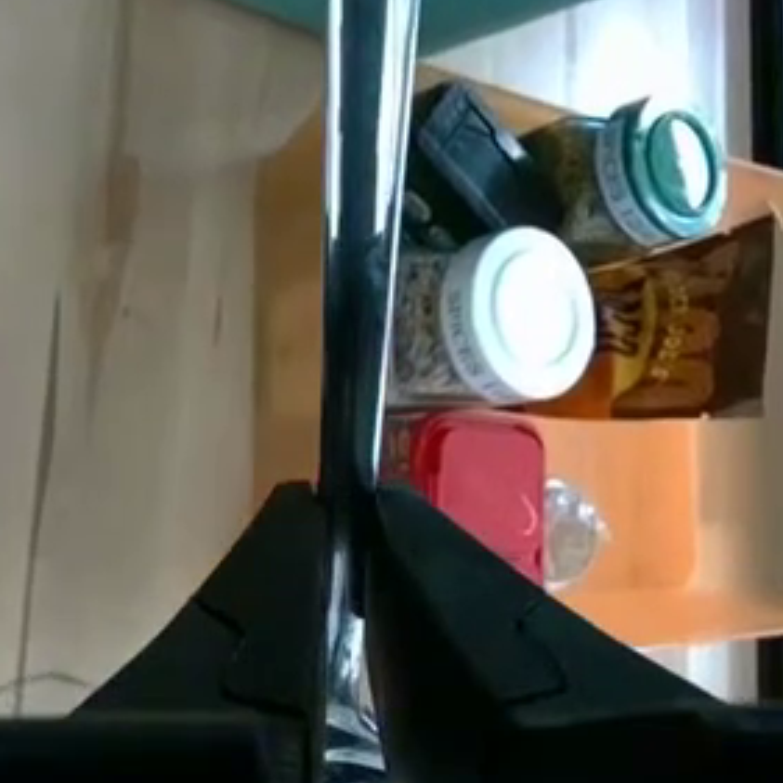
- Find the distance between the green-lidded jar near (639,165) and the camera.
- 0.262 m.
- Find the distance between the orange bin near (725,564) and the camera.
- 0.417 m.
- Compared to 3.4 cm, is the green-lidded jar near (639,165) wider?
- Yes.
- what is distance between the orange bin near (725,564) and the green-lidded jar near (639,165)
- 0.237 m.
